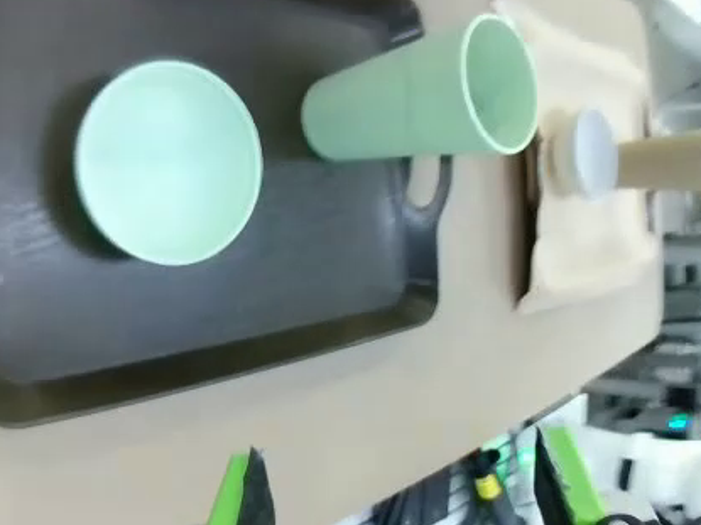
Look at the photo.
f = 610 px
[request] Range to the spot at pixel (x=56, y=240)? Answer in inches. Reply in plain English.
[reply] The spot at pixel (x=56, y=240) has a depth from the camera of 14.1 in.
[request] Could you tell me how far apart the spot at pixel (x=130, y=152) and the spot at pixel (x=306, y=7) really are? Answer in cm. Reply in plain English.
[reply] A string stretched from the spot at pixel (x=130, y=152) to the spot at pixel (x=306, y=7) would measure 24.2 cm.
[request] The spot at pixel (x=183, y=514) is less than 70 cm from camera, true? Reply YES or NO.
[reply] YES
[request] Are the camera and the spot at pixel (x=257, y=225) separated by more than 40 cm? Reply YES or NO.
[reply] YES
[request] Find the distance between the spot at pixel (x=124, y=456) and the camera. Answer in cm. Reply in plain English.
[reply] The distance from the camera to the spot at pixel (x=124, y=456) is 40.3 cm.
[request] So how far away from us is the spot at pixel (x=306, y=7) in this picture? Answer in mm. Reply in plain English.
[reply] The range from the camera to the spot at pixel (x=306, y=7) is 517 mm.
